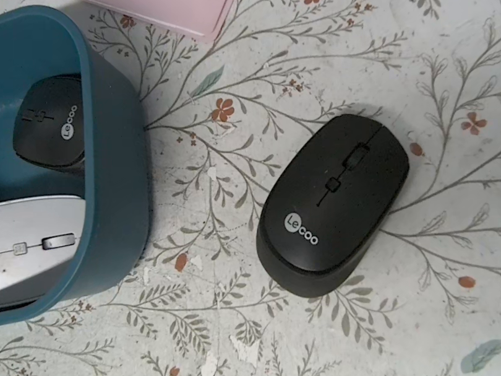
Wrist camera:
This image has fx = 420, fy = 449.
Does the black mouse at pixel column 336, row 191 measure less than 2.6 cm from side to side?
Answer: No.
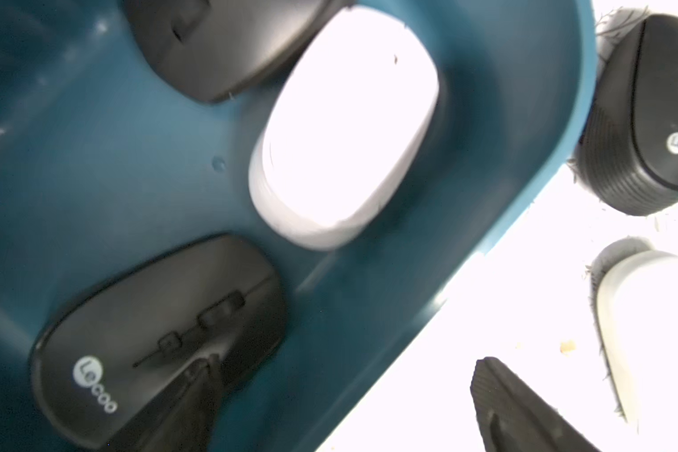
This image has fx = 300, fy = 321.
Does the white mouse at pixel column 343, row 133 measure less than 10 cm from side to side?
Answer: Yes.
